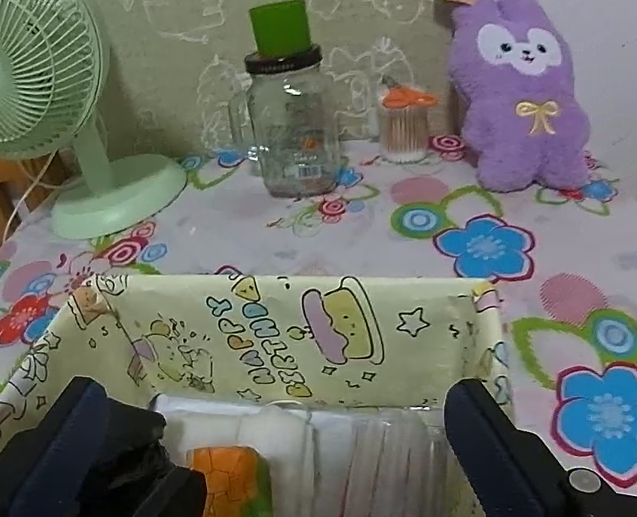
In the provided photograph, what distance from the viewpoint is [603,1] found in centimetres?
41.5

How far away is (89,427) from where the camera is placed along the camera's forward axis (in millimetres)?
95

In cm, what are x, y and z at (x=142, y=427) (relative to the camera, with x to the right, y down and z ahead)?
(-7.4, 7.3, 18.0)

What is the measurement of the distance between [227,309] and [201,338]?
0.025 metres

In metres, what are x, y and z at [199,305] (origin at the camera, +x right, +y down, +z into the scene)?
(-0.054, 0.022, 0.205)

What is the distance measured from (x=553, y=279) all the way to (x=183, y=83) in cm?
46.6

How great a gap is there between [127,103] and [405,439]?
531 millimetres

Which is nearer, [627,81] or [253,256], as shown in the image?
[253,256]

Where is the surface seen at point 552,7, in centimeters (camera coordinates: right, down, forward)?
(27.9, -28.8, 43.3)

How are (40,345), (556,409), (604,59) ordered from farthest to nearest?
(604,59) > (556,409) > (40,345)

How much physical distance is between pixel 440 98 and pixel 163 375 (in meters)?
0.443

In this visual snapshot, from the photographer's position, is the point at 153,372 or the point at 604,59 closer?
the point at 153,372

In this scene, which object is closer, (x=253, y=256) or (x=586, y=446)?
(x=586, y=446)

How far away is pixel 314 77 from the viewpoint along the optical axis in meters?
0.393

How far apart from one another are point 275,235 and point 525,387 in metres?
0.243

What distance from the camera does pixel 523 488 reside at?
0.073 metres

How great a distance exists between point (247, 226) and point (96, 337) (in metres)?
0.228

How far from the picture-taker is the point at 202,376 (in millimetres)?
233

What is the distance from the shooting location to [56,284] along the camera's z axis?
0.387m

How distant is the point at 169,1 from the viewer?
0.467m

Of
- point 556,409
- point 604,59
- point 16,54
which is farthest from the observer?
point 604,59

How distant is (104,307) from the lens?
0.690 feet

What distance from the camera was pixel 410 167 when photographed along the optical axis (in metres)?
0.476
